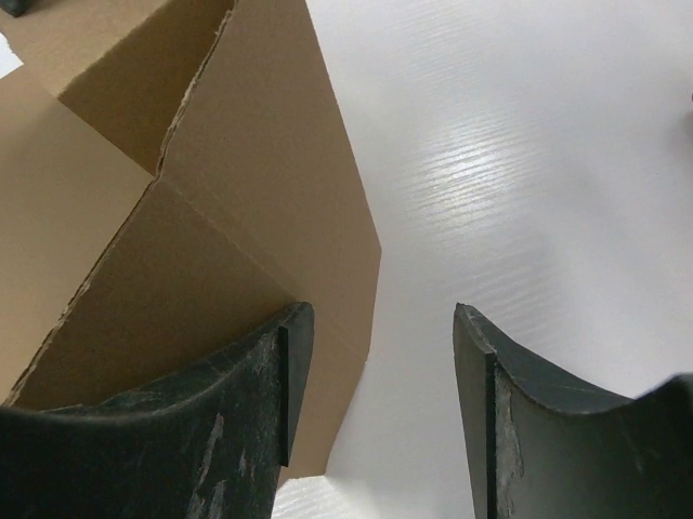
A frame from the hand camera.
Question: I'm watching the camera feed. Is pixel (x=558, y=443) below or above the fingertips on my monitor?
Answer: Below.

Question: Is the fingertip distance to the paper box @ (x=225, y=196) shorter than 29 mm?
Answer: Nope.

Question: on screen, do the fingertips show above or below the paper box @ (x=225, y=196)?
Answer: Below.

